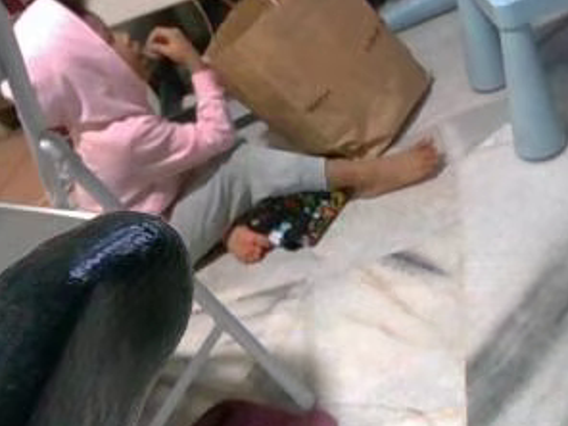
1. Point (x=121, y=233) to point (x=177, y=179), how far in cm? No need to be exact.
121 cm
2. Tell me which of point (x=121, y=233) and point (x=553, y=281) is more distant from the lens.
point (x=553, y=281)
3. Give me the range from the camera to point (x=177, y=179). [cm] No need to be exact.
129 cm
4. Point (x=135, y=248) — depth in cm? No need to be exact.
9 cm
5. Distance from camera: which is greater, point (x=476, y=394) or point (x=261, y=273)?
point (x=261, y=273)
